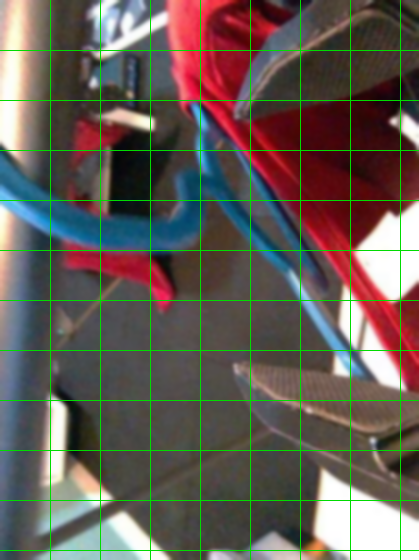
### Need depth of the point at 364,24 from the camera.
70 millimeters

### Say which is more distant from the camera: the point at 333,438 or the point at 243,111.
The point at 243,111

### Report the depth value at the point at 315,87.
92 millimeters

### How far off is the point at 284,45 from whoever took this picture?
80 millimeters

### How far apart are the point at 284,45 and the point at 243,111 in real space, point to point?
23 millimeters

